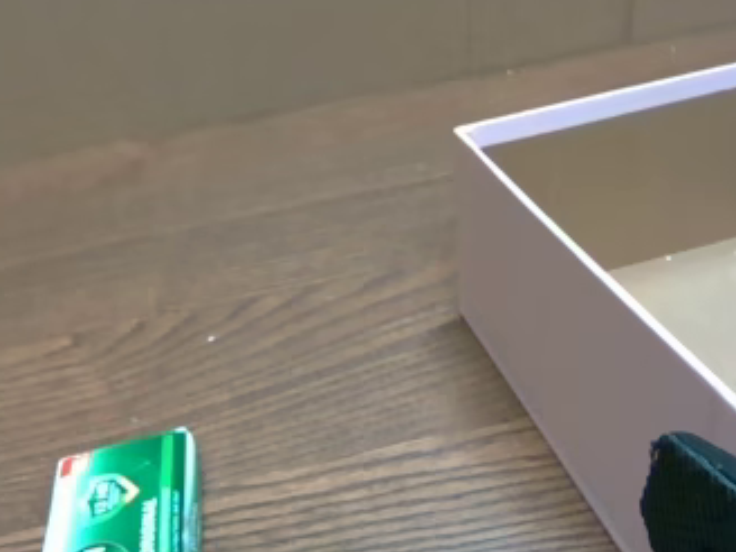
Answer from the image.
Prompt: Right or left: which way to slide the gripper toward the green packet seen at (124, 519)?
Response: Left for the green packet seen at (124, 519).

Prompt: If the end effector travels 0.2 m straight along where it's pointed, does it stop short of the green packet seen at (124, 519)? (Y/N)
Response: N

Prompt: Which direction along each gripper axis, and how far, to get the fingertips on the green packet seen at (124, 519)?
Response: Move the gripper 0.060 m to the left, 0.141 m down and 0.109 m forward.

